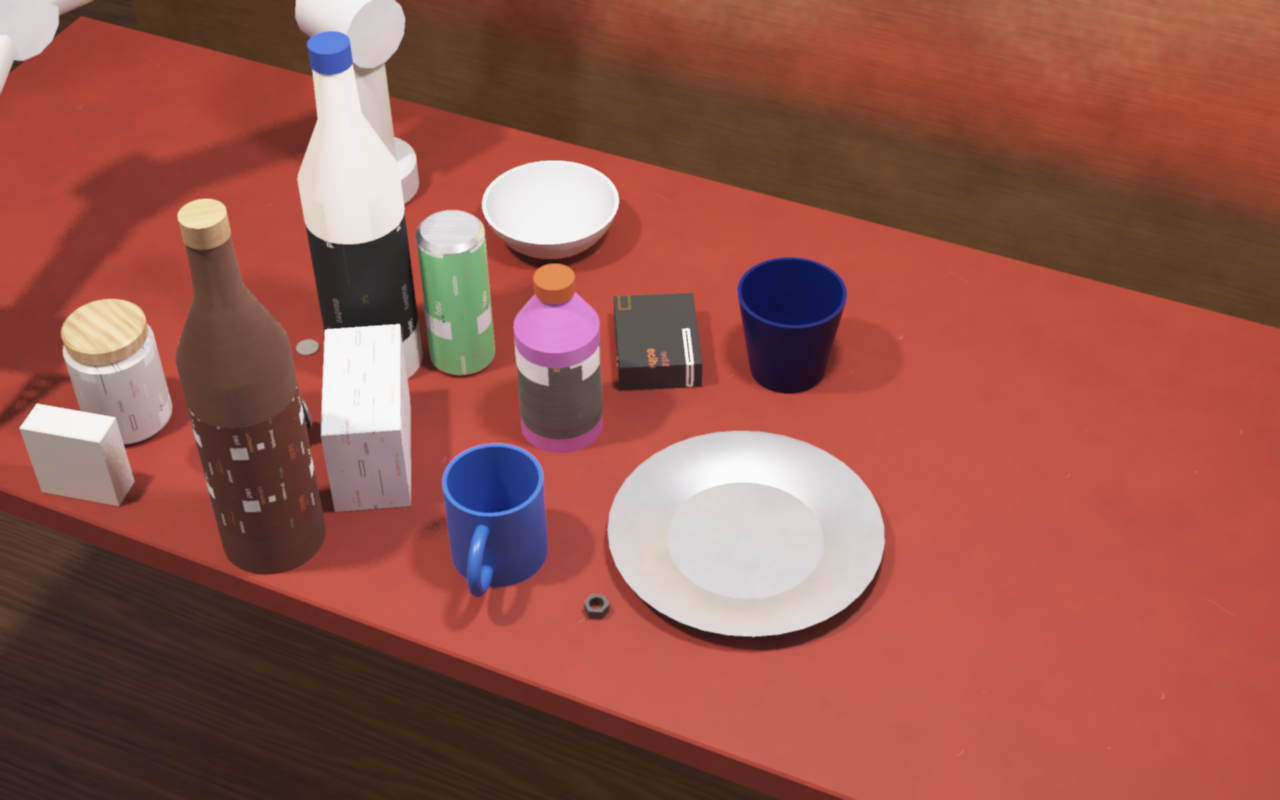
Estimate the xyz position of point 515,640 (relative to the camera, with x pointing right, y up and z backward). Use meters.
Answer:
(-0.087, -0.169, -1.254)

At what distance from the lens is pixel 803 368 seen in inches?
55.48

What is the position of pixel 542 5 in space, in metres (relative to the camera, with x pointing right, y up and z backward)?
(-0.093, 0.377, -1.710)

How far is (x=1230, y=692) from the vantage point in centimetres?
121.6

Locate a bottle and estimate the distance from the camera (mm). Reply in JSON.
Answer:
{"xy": [355, 209], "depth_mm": 1317}

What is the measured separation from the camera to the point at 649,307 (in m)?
1.471

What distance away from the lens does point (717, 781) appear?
2155mm

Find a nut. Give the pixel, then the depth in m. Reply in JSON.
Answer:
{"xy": [596, 601], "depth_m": 1.274}

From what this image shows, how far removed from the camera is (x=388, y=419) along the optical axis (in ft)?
4.260

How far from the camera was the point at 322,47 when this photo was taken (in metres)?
1.257

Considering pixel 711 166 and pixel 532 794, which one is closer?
pixel 711 166

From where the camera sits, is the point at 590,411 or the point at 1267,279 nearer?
the point at 590,411

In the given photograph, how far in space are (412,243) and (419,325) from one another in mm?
111

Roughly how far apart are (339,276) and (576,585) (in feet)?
0.988

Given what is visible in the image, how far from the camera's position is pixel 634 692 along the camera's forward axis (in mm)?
1221

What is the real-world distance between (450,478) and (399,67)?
2.299 feet

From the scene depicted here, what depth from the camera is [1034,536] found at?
1321mm

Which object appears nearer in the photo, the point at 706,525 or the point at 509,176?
the point at 706,525

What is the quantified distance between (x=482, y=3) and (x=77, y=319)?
0.573 meters
